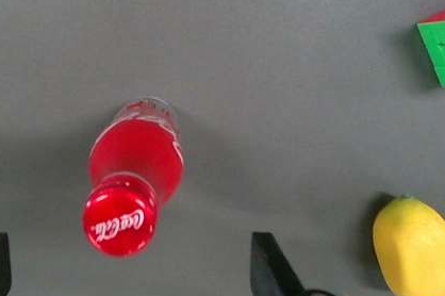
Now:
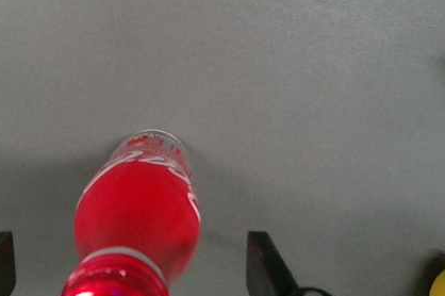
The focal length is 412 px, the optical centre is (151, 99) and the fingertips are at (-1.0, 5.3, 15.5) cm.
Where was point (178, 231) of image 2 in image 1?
[165, 167]
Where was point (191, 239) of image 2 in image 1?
[175, 175]
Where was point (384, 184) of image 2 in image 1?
[339, 139]
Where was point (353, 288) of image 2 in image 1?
[313, 222]
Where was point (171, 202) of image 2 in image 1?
[161, 148]
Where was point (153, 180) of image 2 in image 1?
[147, 132]
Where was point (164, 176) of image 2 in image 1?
[155, 129]
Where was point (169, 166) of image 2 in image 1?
[160, 123]
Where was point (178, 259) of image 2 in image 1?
[165, 189]
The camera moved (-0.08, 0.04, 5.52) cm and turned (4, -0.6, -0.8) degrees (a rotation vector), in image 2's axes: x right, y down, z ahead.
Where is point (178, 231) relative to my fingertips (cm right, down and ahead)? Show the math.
Same point in image 1: (165, 167)
Lens distortion: small
With the camera's turn undone = (165, 167) rotated by (-4, 0.6, 0.8) degrees = (168, 197)
Disparity in y = 197 − 231 = -34 px
Pixels from centre = 197 − 99 = 98 px
Depth = (focal length × move down − pixels from centre × move ahead) ÷ disparity = (412 × 0.04 − 98 × 5.52) ÷ (-34) = (16.48 − 540.96) ÷ (-34) = -524.48 ÷ (-34) = 15.4 cm
Right of the camera = (x − centre x) × depth ÷ focal length = (178 − 151) × 15.4 ÷ 412 = 1.0 cm
Down from the camera = (y − centre y) × depth ÷ focal length = (231 − 99) × 15.4 ÷ 412 = 4.9 cm
Offset = (right, down, depth) − fingertips = (1.0, 4.9, 15.4) − (-1.0, 5.3, 15.5) = (2.0, -0.4, -0.1) cm
Is that point where the fingertips would close? yes
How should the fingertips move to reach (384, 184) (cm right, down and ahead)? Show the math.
Same point in image 1: (339, 139)
Lens distortion: small
With the camera's turn undone = (339, 139) rotated by (-4, 0.6, 0.8) degrees = (345, 171)
Disparity in x = 345 − 384 = -39 px
Pixels from centre = 345 − 151 = 194 px
Depth = (focal length × move right − pixels from centre × move ahead) ÷ disparity = (412 × (-0.08) − 194 × 5.52) ÷ (-39) = (-32.96 − 1070.88) ÷ (-39) = -1103.84 ÷ (-39) = 28.3 cm
Right of the camera ≈ 16.2 cm
Down from the camera ≈ 5.9 cm
Offset = (right, down, depth) − fingertips = (16.2, 5.9, 28.3) − (-1.0, 5.3, 15.5) = (17.2, 0.6, 12.8) cm
Is that point where the fingertips would close? no
